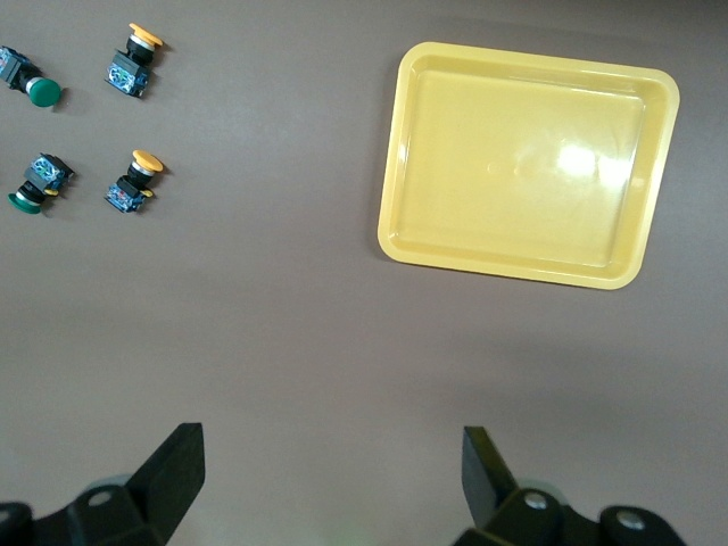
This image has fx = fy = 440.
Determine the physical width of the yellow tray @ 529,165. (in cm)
33.5cm
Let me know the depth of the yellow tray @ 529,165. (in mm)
Approximately 558mm.
